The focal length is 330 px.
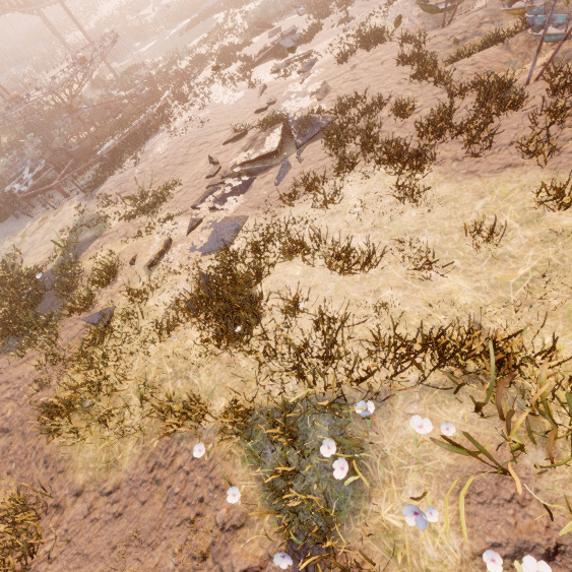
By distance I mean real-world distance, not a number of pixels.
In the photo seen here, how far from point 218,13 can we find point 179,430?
3739cm

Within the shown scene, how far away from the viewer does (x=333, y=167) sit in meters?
9.25

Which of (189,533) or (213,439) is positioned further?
(213,439)

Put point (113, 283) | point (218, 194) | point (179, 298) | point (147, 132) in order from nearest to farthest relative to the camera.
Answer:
1. point (179, 298)
2. point (113, 283)
3. point (218, 194)
4. point (147, 132)

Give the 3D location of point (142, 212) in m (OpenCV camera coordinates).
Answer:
(-5.50, -2.82, 12.73)

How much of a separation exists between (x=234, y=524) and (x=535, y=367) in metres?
4.57

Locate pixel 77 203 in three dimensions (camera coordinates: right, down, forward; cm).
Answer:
(-991, -393, 1588)

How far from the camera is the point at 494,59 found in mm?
9541

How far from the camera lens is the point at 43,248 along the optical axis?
14.4 metres

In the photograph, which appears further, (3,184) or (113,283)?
(3,184)

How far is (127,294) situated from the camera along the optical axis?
910cm

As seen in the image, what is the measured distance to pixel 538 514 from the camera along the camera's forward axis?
3.17 m

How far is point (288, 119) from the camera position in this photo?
38.2 ft

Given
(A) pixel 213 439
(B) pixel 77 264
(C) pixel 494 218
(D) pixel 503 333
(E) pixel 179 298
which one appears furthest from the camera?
(B) pixel 77 264

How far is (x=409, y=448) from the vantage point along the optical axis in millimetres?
3992

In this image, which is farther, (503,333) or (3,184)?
(3,184)

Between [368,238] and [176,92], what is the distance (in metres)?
18.7

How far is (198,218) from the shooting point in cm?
1069

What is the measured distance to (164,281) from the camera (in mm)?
9266

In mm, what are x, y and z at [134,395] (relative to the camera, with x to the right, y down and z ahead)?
(-2820, 2049, 6192)

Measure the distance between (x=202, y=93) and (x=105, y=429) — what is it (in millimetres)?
17722

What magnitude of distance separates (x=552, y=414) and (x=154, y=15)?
57736 millimetres

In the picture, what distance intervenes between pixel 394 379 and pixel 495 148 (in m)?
5.99
